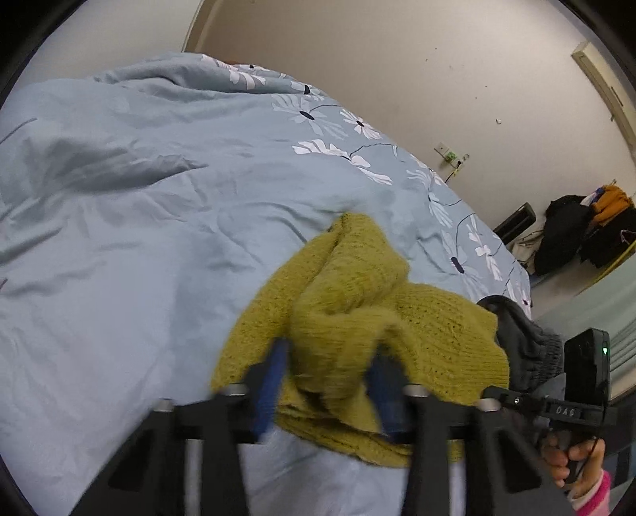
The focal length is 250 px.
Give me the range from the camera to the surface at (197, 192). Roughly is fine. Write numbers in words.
Two hundred fifty-eight millimetres.
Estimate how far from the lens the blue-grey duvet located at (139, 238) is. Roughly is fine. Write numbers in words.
Two hundred thirteen millimetres.
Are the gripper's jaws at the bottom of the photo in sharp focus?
No, the gripper's jaws look blurry.
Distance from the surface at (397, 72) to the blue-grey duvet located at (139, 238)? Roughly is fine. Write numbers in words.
One thousand eight hundred seventy-eight millimetres.
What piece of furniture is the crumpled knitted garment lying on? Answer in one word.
Bed
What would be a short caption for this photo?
Gripper reaching toward a mustard-yellow knit
